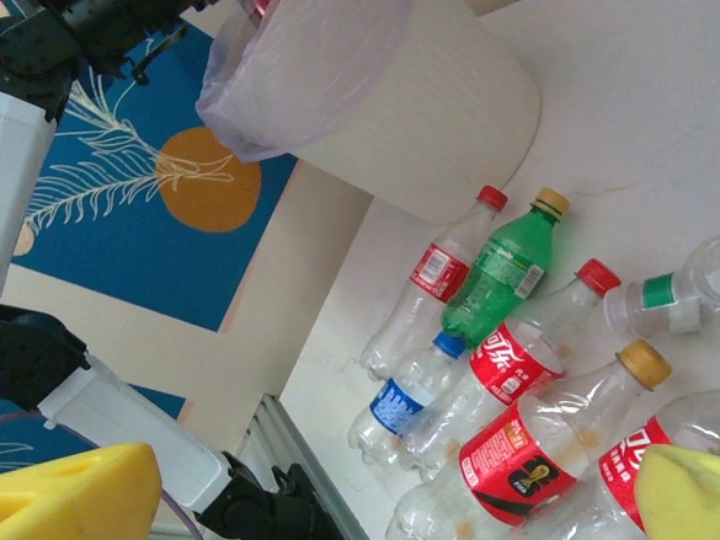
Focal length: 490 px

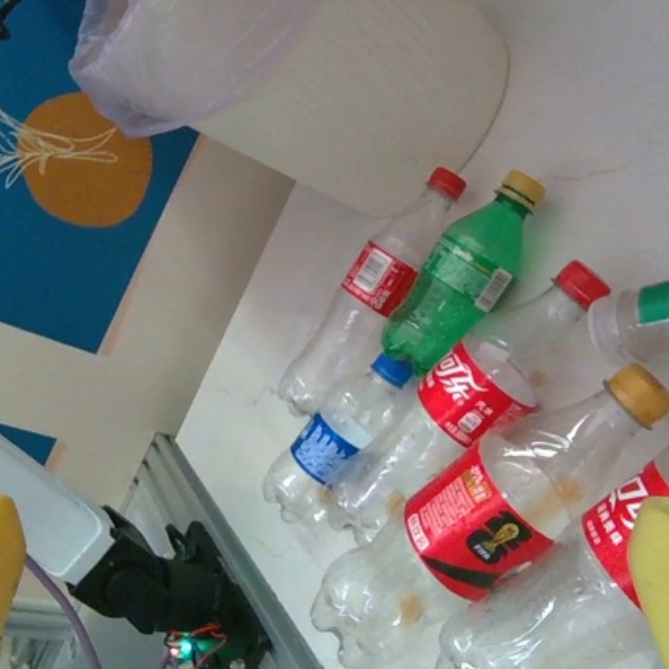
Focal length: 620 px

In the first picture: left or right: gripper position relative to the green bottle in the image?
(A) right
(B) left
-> (B) left
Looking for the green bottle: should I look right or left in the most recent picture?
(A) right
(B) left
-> (A) right
